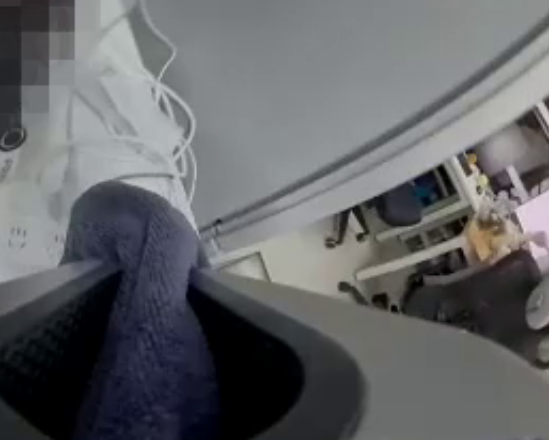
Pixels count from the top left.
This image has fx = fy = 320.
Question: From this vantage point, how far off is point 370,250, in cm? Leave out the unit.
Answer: 244.7

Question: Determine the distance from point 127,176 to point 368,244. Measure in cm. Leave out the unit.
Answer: 223.8

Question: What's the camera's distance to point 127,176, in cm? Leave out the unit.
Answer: 39.3

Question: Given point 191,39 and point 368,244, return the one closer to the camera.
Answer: point 191,39

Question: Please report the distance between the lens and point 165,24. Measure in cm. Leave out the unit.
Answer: 51.6

